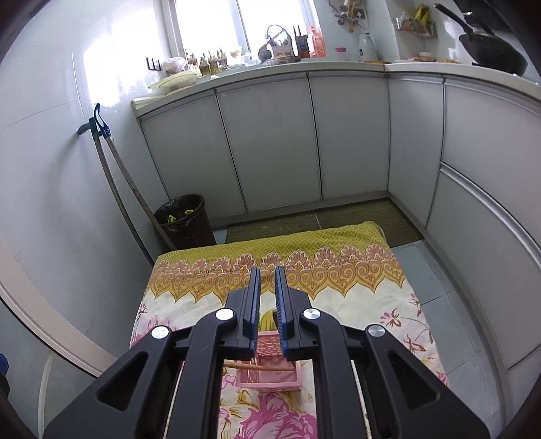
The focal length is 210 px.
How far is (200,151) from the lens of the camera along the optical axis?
899mm

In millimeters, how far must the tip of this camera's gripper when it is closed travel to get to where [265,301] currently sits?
286

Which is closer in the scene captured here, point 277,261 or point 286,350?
point 286,350

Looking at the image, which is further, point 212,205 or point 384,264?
point 212,205

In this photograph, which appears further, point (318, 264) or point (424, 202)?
point (424, 202)

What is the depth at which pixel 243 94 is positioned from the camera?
761 mm

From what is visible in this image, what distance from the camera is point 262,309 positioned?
0.378 metres

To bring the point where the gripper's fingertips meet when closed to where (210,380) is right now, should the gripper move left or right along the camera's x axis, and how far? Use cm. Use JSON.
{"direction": "left", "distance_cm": 1.8}

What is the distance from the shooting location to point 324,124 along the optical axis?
0.846m

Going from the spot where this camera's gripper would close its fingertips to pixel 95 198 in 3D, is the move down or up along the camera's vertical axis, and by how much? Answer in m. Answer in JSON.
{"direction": "up", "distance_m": 0.120}

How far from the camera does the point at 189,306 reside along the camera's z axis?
39.9 centimetres

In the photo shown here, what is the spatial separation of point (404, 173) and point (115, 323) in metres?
1.340

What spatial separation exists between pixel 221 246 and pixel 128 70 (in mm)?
994

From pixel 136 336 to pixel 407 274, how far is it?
925 mm

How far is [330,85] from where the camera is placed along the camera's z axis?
73.8 centimetres

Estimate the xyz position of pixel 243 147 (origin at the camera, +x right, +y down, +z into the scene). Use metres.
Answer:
(-0.106, -0.348, 0.902)

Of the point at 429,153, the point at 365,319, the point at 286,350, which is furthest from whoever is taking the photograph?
the point at 429,153

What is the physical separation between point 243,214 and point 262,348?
35.42 inches

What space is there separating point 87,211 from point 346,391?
738mm

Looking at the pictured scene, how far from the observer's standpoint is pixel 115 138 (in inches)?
24.57

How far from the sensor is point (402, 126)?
0.733m

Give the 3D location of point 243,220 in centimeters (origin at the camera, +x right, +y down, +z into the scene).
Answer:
(-13.0, -1.7, 114.6)

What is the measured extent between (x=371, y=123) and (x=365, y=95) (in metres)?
0.146

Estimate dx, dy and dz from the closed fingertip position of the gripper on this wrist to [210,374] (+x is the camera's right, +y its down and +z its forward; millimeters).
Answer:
(-18, 9, -81)

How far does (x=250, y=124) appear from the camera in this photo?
0.841m

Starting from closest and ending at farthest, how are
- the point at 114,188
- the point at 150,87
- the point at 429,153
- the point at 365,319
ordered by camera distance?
1. the point at 365,319
2. the point at 114,188
3. the point at 429,153
4. the point at 150,87

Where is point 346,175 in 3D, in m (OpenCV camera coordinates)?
(0.408, -0.246, 1.003)
